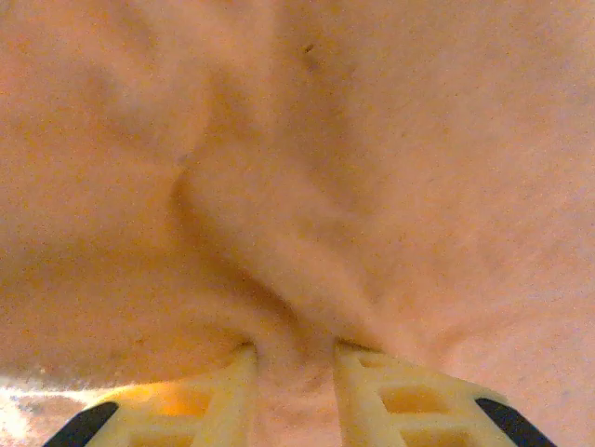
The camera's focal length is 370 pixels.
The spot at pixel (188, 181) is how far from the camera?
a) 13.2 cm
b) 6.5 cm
b

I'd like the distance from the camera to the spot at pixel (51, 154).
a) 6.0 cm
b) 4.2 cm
a

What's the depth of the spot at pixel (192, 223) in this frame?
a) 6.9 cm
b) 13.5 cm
a

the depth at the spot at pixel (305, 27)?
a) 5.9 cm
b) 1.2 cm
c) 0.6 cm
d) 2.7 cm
a

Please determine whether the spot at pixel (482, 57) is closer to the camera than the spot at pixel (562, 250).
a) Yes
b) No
a

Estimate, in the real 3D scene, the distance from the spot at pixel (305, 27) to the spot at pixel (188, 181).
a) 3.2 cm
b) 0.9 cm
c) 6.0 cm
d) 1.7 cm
a

